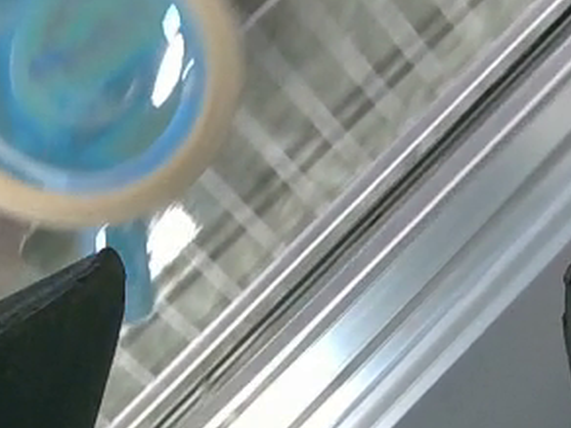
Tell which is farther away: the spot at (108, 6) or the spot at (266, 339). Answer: The spot at (266, 339).
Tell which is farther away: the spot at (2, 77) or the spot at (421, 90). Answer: The spot at (421, 90).
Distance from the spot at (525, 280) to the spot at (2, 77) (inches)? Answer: About 12.3 inches.
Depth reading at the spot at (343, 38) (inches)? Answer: About 14.6 inches.
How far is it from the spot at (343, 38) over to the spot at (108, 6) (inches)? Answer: About 7.6 inches.
